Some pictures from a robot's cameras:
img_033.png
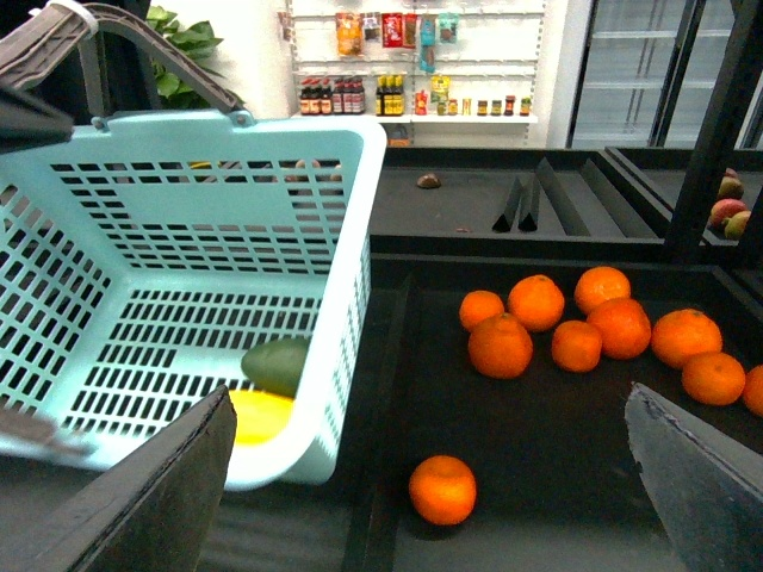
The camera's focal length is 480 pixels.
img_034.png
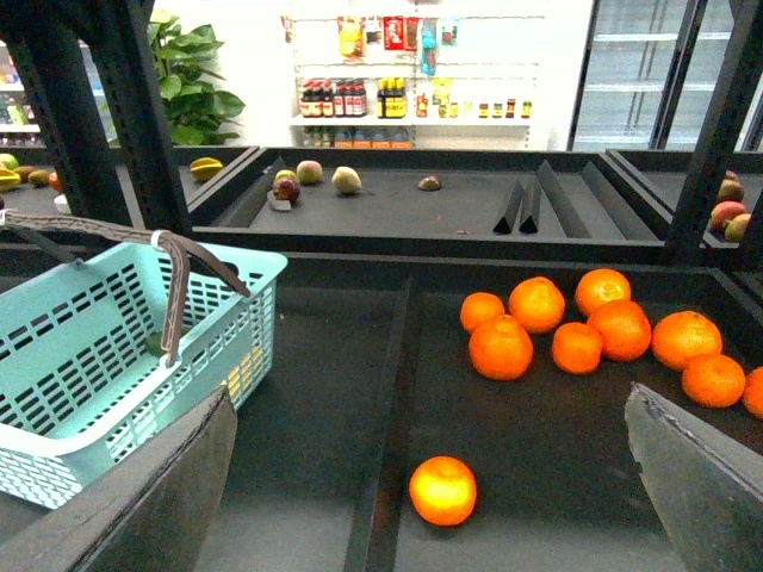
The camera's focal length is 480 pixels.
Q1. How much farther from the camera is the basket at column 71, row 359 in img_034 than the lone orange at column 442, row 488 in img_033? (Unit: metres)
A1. 0.140 meters

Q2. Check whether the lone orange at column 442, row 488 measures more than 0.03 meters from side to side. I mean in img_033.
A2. Yes

